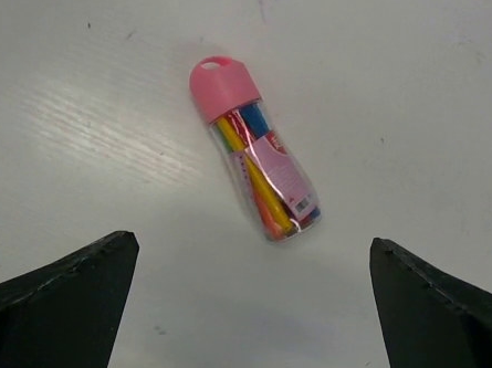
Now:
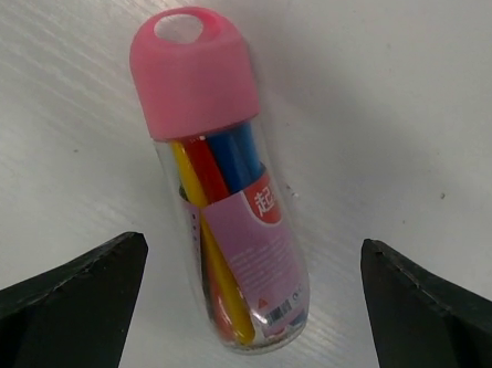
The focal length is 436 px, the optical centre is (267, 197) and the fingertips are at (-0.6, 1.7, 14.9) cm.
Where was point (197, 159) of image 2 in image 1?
[235, 124]
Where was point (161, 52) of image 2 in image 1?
[206, 73]
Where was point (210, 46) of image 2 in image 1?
[230, 67]
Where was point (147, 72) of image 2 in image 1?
[200, 84]
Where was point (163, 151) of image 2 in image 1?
[214, 129]
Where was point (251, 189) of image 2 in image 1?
[268, 135]
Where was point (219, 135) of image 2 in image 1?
[245, 106]
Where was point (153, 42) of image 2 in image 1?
[201, 70]
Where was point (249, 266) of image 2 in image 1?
[279, 176]
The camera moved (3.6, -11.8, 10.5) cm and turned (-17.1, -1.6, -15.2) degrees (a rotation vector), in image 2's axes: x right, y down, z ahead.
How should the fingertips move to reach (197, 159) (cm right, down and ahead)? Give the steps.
Match in image 1: (235, 124)
Lens distortion: small
With the camera's turn undone = (235, 124) rotated by (17.1, 1.6, 15.2) degrees = (285, -25)
Shift in y = -25 - 159 = -184 px
Pixels from centre = -25 - 197 = -222 px
Depth = (focal length * move down - pixels from centre * move ahead) / shift = (436 * (-11.8) - (-222) * 10.5) / (-184) = (-5144.8 - (-2331)) / (-184) = -2813.8 / (-184) = 15.3 cm
Right of the camera = (x - centre x) * depth / focal length = (197 - 267) * 15.3 / 436 = -2.5 cm
Down from the camera = (y - centre y) * depth / focal length = (159 - 197) * 15.3 / 436 = -1.3 cm
Offset = (right, down, depth) - fingertips = (-2.5, -1.3, 15.3) - (-0.6, 1.7, 14.9) = (-1.9, -3.0, 0.4) cm
Is that point where the fingertips would close? no
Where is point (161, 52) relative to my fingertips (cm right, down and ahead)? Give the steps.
Match in image 1: (206, 73)
Lens distortion: small
With the camera's turn undone = (206, 73) rotated by (17.1, 1.6, 15.2) degrees = (269, -96)
Shift in y = -96 - 52 = -148 px
Pixels from centre = -96 - 197 = -293 px
Depth = (focal length * move down - pixels from centre * move ahead) / shift = (436 * (-11.8) - (-293) * 10.5) / (-148) = (-5144.8 - (-3076.5)) / (-148) = -2068.3 / (-148) = 14.0 cm
Right of the camera = (x - centre x) * depth / focal length = (161 - 267) * 14.0 / 436 = -3.4 cm
Down from the camera = (y - centre y) * depth / focal length = (52 - 197) * 14.0 / 436 = -4.7 cm
Offset = (right, down, depth) - fingertips = (-3.4, -4.7, 14.0) - (-0.6, 1.7, 14.9) = (-2.8, -6.4, -0.9) cm
Is that point where the fingertips would close? no
